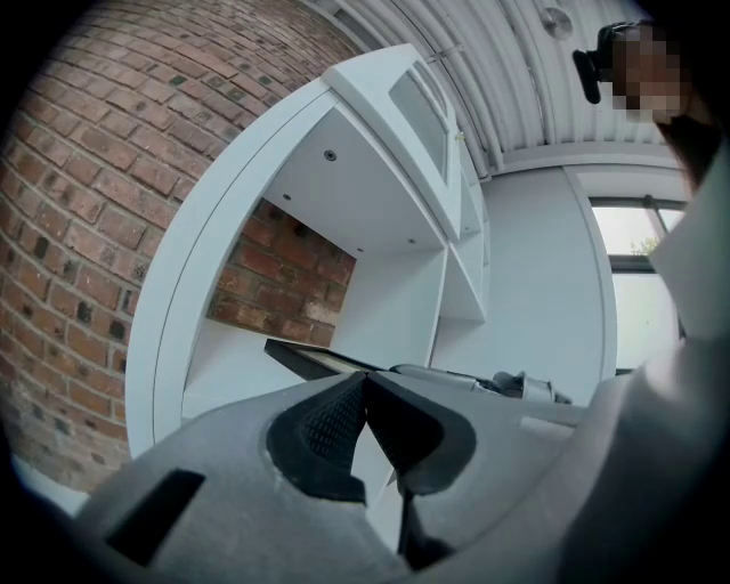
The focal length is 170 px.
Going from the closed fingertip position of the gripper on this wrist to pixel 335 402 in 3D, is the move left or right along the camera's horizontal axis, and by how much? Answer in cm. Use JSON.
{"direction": "left", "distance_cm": 2.2}

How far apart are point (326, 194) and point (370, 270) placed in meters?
0.191

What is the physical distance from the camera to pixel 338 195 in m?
0.225

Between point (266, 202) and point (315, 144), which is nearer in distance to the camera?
point (315, 144)

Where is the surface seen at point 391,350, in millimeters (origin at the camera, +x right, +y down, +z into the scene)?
(44, 102, 274)

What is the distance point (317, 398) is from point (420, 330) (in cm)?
21.3

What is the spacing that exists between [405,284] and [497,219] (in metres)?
1.305

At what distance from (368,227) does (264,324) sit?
30.3 centimetres

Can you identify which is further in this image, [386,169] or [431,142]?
[431,142]

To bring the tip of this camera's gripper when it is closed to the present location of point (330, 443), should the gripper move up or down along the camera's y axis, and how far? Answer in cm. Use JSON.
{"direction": "down", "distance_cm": 2.2}

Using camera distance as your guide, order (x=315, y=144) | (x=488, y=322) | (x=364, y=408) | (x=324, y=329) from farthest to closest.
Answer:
(x=488, y=322)
(x=324, y=329)
(x=315, y=144)
(x=364, y=408)

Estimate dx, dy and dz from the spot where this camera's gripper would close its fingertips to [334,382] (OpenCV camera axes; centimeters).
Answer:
(-2.5, 0.0, -2.0)

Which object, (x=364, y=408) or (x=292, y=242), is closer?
(x=364, y=408)

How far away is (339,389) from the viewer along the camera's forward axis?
0.270 ft

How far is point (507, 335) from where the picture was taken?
68.0 cm

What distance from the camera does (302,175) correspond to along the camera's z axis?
0.198m

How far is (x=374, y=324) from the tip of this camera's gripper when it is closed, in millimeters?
208

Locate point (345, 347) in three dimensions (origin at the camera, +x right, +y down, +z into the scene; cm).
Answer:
(-4.2, 12.0, 34.6)

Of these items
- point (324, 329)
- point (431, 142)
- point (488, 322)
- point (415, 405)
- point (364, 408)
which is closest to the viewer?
point (415, 405)

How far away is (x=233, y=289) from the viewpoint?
30.2 centimetres

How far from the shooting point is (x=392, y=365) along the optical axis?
0.261 m

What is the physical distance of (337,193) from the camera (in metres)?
0.221

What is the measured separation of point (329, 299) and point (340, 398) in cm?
40.2

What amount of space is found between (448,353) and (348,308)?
702 mm

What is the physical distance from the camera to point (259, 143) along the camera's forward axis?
74mm

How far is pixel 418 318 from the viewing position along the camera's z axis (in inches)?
10.41

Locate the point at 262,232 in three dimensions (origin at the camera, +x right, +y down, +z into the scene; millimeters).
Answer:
(-225, -127, 337)
